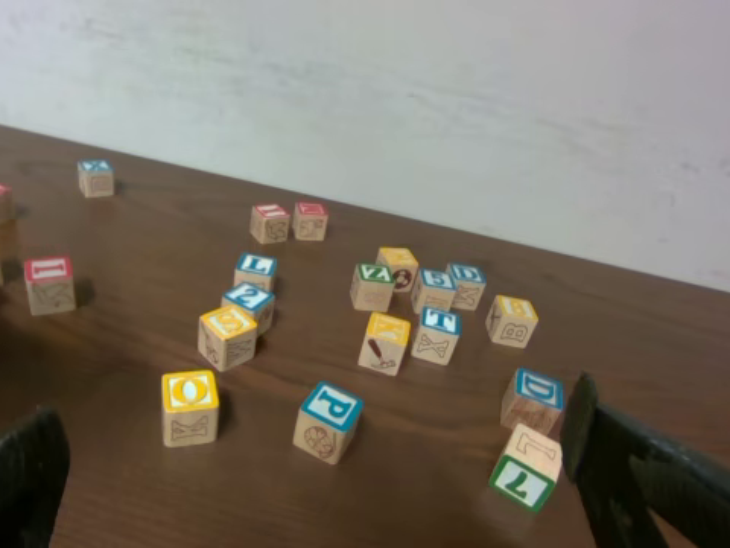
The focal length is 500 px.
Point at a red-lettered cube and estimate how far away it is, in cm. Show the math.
Position in the image: (50, 291)
Edge pixels: (46, 257), (54, 313)
Size in pixels = √((54 - 46)² + (313 - 257)²) = 57 px
Actual size ≈ 4.1 cm
Depth = focal length × actual size / size in pixels = 500 × 4.1 / 57 = 36.0 cm
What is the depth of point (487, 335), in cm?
42.8
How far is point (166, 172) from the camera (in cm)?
61.6
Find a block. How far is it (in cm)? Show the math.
Position in the image: (332, 408)
Edge pixels: (310, 454), (342, 391)
Size in pixels = √((342 - 310)² + (454 - 391)²) = 71 px
Actual size ≈ 4.2 cm
Depth = focal length × actual size / size in pixels = 500 × 4.2 / 71 = 29.6 cm
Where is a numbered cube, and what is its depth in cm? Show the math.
Position in the image: (531, 458)
Edge pixels: (512, 500), (544, 436)
Size in pixels = √((544 - 512)² + (500 - 436)²) = 72 px
Actual size ≈ 4.2 cm
Depth = focal length × actual size / size in pixels = 500 × 4.2 / 72 = 29.2 cm
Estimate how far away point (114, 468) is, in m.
0.265
